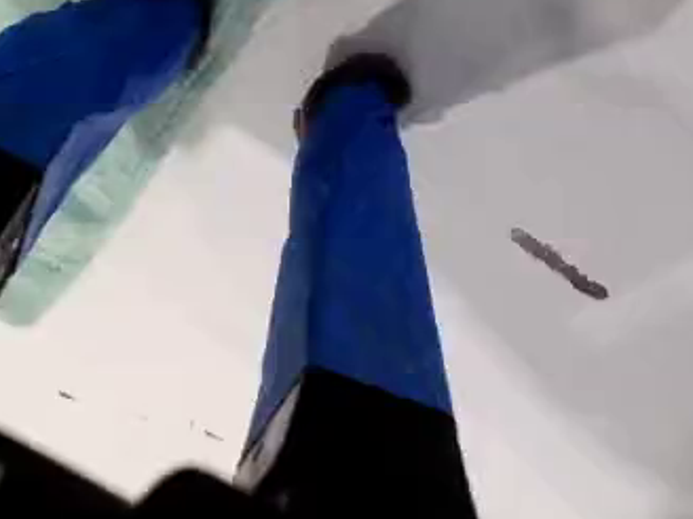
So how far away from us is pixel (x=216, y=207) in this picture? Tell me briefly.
Around 19.1 centimeters.
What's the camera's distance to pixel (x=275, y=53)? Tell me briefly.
Estimated at 16.3 centimeters.
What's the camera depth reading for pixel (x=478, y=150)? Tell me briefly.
Roughly 16.2 centimeters.
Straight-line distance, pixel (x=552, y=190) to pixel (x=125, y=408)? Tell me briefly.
~12.6 centimeters
